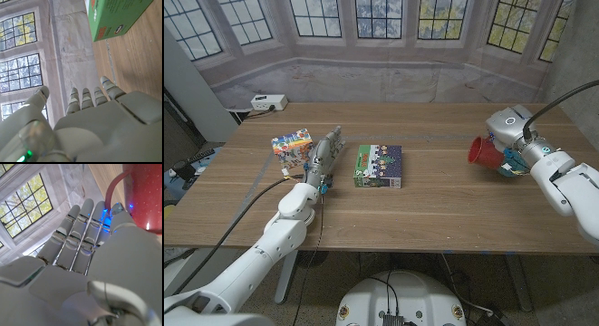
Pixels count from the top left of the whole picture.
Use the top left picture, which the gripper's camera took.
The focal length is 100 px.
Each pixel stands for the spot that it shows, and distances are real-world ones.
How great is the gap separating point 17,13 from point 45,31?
0.714 ft

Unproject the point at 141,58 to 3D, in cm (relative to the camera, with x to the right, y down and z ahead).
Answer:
(8.2, -2.8, 14.6)

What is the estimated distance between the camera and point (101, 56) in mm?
372

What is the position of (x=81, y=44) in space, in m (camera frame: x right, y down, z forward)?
(-0.002, -0.178, 0.545)

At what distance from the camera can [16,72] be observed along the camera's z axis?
0.56 m

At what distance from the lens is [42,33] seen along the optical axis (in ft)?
1.82

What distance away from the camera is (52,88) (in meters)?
0.54

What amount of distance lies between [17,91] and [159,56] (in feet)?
2.11

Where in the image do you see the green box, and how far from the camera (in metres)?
(116, 18), 0.124 metres

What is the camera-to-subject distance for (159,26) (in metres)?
0.11

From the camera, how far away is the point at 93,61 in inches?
21.24

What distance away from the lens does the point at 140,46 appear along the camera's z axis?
0.471ft

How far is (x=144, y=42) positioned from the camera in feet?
0.44

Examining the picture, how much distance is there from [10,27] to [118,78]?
27.03 inches

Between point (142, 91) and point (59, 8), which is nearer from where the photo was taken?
point (142, 91)

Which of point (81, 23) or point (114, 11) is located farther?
point (81, 23)

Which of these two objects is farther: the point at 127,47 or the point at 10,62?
the point at 10,62

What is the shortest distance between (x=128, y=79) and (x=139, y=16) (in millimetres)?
97
